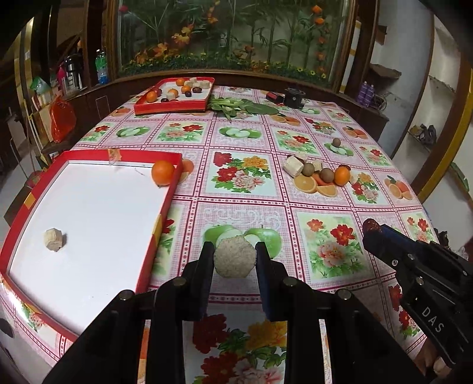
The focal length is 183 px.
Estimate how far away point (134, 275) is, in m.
0.140
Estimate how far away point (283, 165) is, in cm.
26.2
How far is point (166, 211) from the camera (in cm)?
19.1
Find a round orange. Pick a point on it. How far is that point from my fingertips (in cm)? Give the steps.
Where the fingertips would meet: pixel (233, 247), depth ≈ 13.1 cm
Round orange: pixel (162, 172), depth ≈ 20.4 cm
Forward = object depth − fingertip depth = 20.4 − 13.1 = 7.3 cm
Right of the fingertips ≈ -8.4 cm
Down from the fingertips ≈ -6.8 cm
Total distance = √(forward² + right² + down²) = √(7.3² + (-8.4)² + (-6.8)²) = 13.0 cm
